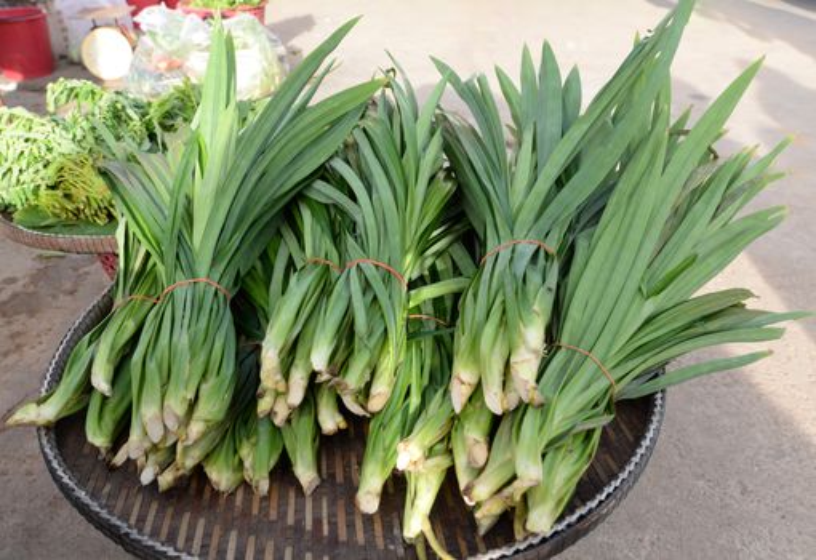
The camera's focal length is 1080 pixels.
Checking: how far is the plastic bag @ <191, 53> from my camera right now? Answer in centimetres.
251.8
